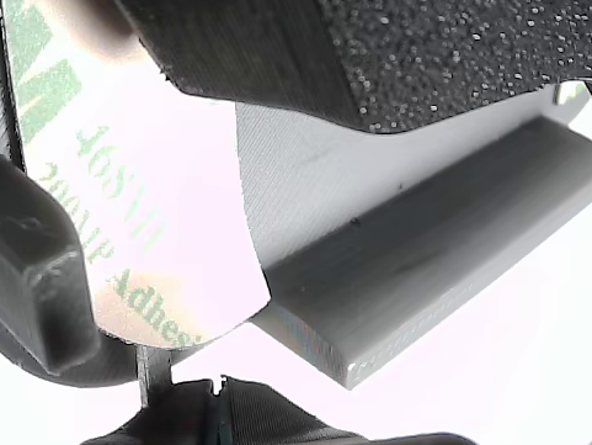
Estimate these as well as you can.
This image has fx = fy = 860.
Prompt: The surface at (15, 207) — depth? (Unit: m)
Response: I'd say 0.076 m.

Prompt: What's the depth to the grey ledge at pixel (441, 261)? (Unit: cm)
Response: Its depth is about 13.6 cm.

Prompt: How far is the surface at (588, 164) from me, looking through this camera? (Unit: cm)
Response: Roughly 16.6 cm from the viewpoint.

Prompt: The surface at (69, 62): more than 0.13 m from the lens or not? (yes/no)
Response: No

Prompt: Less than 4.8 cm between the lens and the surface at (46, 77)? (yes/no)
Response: No

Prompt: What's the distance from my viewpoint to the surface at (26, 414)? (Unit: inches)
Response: It's roughly 6.9 in from the lens.

